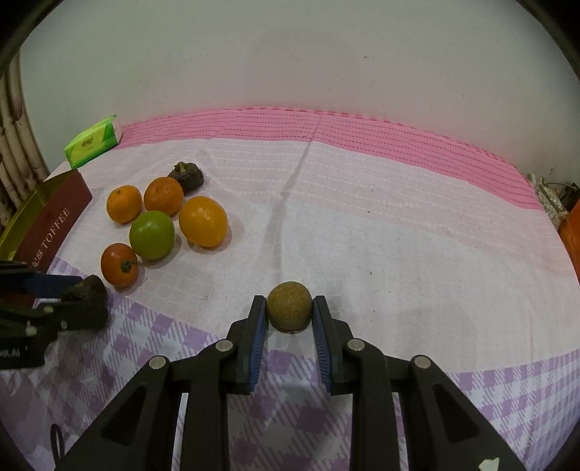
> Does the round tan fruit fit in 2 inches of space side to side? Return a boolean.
true
